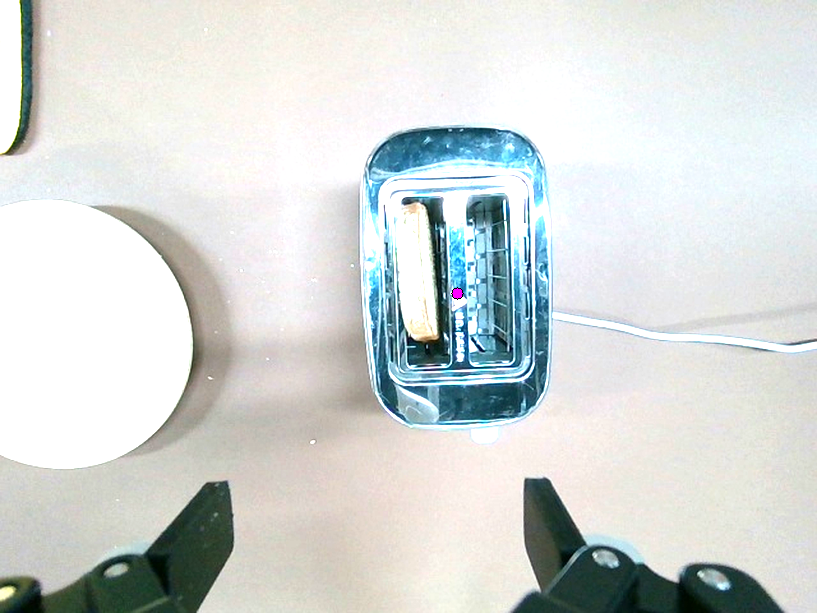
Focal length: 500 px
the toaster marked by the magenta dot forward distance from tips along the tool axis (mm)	244
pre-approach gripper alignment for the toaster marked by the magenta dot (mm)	50 right and 44 up
